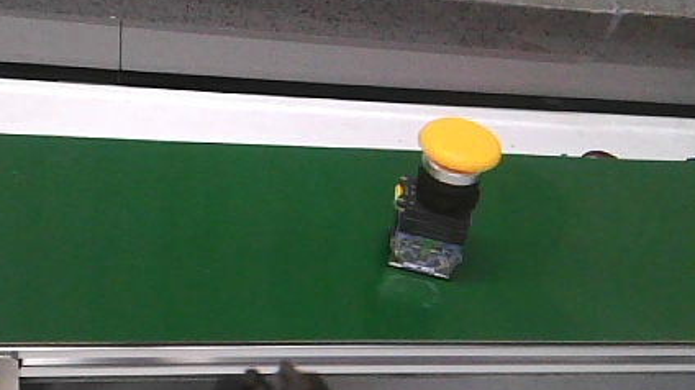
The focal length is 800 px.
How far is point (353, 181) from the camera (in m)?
0.46
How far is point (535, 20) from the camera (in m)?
0.61
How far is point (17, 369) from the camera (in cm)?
34.5
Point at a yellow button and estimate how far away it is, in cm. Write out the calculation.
Location: (456, 143)
Endpoints: (420, 145), (499, 145)
Size in pixels = 499 - 420 = 79 px
Real size ~ 3.7 cm
Distance from the camera = focal length * real size / size in pixels = 800 * 3.7 / 79 = 37.5 cm
